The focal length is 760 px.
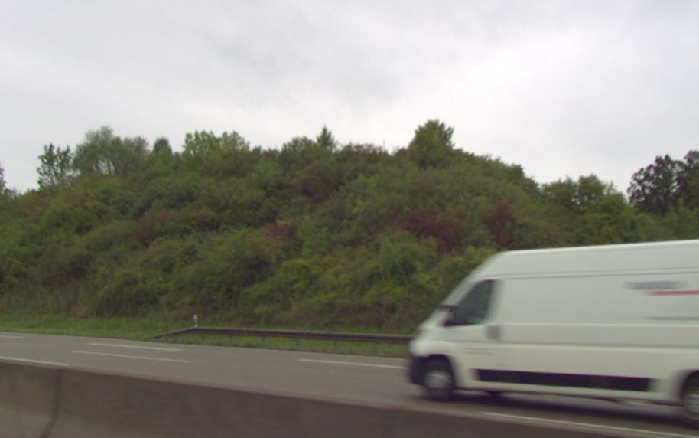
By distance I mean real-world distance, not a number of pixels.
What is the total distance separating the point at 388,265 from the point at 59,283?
102 feet

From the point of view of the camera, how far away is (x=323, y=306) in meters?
34.5

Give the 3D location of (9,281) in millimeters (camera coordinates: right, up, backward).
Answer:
(-25285, -4481, -55616)

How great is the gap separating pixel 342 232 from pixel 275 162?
18.5 metres

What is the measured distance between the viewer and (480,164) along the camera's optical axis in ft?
180

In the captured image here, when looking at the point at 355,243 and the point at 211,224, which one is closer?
the point at 355,243

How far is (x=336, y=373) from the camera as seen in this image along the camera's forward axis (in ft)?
60.0

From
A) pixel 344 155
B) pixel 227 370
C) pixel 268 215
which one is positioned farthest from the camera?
pixel 344 155

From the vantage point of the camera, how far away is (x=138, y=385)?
1352 centimetres

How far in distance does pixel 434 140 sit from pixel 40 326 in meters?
28.0

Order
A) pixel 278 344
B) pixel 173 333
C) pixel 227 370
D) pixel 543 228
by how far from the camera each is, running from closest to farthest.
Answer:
pixel 227 370, pixel 278 344, pixel 543 228, pixel 173 333

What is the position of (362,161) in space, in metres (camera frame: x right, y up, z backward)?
(0.80, 3.83, -53.04)

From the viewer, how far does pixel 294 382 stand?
593 inches

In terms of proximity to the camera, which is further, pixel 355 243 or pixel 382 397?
pixel 355 243

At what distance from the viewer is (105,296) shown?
4548cm

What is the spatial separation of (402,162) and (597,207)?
585 inches

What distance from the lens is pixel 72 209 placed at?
60961mm

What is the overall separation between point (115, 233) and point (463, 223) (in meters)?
26.3

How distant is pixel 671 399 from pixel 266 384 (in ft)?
24.2

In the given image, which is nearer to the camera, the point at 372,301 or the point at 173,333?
the point at 372,301

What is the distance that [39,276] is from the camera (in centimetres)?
5379

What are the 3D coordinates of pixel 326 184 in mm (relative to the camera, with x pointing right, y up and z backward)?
(-1507, 2126, -49688)

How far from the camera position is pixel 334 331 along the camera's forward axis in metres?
33.3
